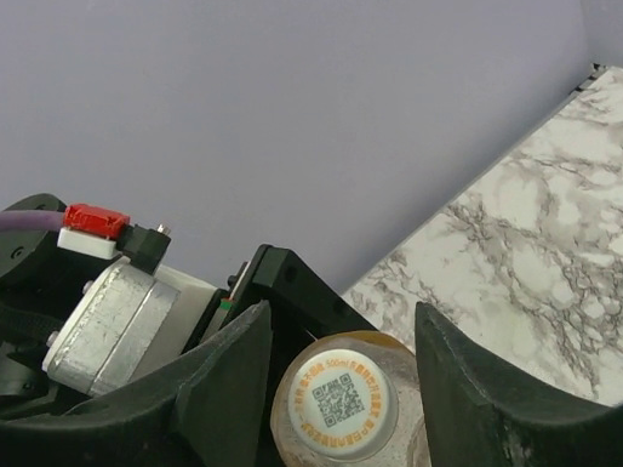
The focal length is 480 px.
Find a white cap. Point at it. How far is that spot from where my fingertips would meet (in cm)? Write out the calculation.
Where the fingertips would meet: at (341, 314), depth ~ 14.9 cm
White cap: at (344, 405), depth ~ 12.6 cm
Ahead = object depth - fingertip depth = 12.6 - 14.9 = -2.3 cm
Right of the fingertips ~ 0.2 cm
Down from the fingertips ~ 2.1 cm
Distance = sqrt(ahead**2 + right**2 + down**2) = sqrt((-2.3)**2 + 0.2**2 + 2.1**2) = 3.1 cm
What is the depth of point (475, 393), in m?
0.077
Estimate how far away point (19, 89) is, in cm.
47.7
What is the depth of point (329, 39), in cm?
59.2
